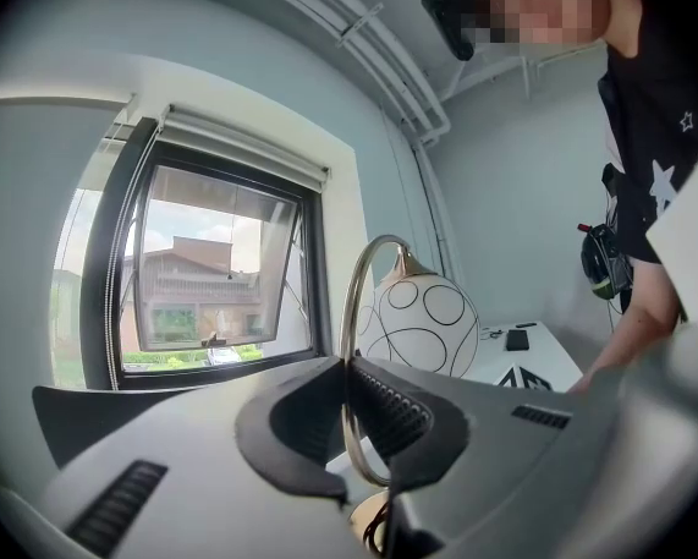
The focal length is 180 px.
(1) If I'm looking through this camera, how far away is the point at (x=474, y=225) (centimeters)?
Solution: 148.5 centimeters
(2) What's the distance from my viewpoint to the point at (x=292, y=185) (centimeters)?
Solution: 76.3 centimeters
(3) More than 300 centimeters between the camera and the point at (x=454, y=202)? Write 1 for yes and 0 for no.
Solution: 0
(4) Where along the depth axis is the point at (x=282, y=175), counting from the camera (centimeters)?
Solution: 65.5 centimeters
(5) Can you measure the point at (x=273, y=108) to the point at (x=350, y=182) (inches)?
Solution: 15.9 inches
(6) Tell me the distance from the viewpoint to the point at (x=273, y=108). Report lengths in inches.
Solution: 17.3 inches
